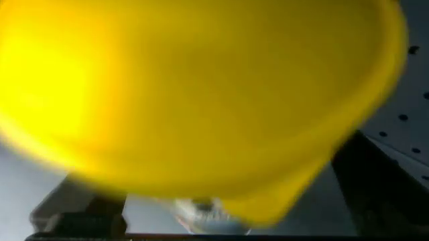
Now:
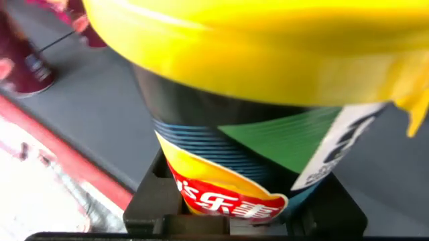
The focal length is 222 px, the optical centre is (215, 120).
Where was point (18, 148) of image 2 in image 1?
out of view
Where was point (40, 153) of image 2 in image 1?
out of view
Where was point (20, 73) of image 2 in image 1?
out of view
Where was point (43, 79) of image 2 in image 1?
out of view
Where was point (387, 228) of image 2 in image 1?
out of view
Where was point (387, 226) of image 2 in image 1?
out of view
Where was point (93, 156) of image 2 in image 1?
out of view
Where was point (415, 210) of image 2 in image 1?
out of view
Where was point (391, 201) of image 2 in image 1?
out of view
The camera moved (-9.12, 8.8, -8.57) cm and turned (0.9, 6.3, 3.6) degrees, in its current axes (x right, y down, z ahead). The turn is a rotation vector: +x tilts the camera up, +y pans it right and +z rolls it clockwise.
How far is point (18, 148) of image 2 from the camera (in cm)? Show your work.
Same point in image 1: out of view, so can't triangulate
Estimated depth ≈ 30.3 cm
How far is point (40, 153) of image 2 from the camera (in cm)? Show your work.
Same point in image 1: out of view, so can't triangulate
Estimated depth ≈ 29.3 cm
